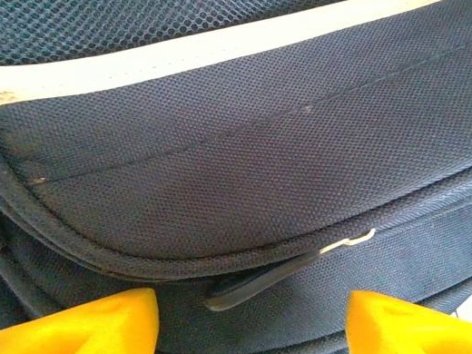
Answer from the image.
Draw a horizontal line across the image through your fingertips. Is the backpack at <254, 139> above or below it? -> above
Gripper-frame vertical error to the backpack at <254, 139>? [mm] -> 38 up
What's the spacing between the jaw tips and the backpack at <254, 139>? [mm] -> 44
